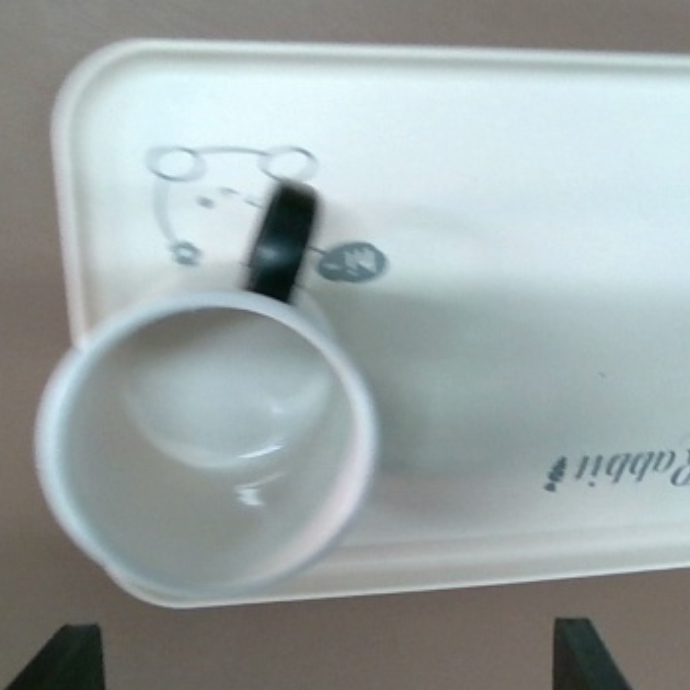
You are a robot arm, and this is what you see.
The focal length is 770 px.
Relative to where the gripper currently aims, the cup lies 5.8 centimetres left and 1.8 centimetres up.
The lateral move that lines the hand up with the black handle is 1.9 centimetres left.
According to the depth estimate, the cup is 30.5 centimetres from the camera.
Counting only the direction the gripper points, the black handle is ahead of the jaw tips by 6.6 centimetres.
